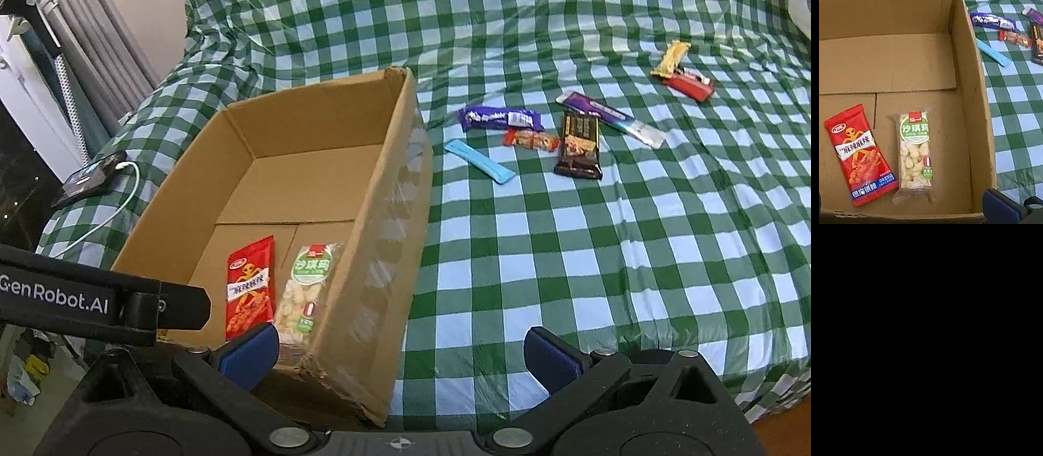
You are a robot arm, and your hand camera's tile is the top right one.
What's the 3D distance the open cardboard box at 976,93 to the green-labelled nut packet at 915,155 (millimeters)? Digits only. 107
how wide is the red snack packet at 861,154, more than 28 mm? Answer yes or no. yes
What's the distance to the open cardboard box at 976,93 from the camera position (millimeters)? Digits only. 280
